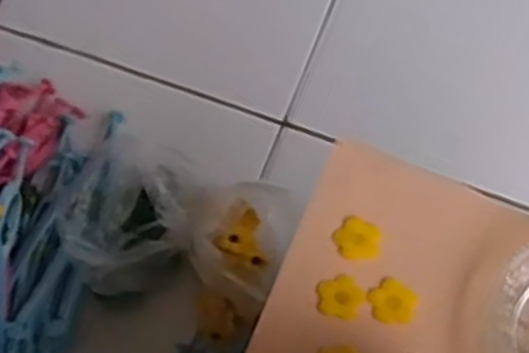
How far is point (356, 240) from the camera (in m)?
0.502
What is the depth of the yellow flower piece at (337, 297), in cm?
49.4
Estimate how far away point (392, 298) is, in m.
0.495
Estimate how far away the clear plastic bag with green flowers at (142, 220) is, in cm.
70.5
